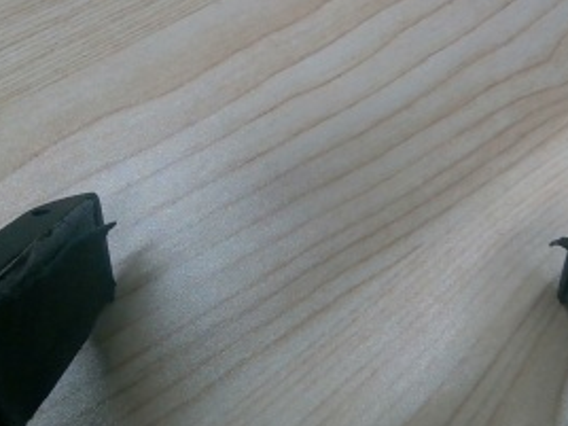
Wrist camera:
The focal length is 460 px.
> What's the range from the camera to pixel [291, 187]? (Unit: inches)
4.2in
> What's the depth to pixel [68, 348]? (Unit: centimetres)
7.4cm
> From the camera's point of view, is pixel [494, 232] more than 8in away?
no
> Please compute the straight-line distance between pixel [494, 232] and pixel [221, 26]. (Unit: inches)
3.5in
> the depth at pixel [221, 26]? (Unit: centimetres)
12.6cm
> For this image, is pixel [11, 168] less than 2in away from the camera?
no
